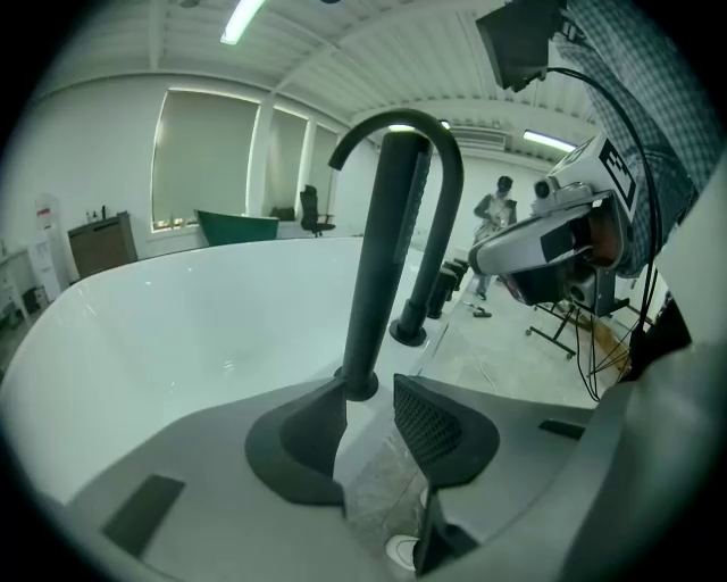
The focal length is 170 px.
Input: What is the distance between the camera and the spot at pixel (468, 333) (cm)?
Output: 131.4 cm
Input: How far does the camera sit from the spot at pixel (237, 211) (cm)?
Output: 242.6 cm
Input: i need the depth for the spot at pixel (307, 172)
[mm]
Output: 2980 mm
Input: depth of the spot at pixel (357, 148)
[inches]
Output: 138.1 in
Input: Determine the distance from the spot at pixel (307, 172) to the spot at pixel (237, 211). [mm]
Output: 1561 mm
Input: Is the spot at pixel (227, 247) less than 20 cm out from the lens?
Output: no
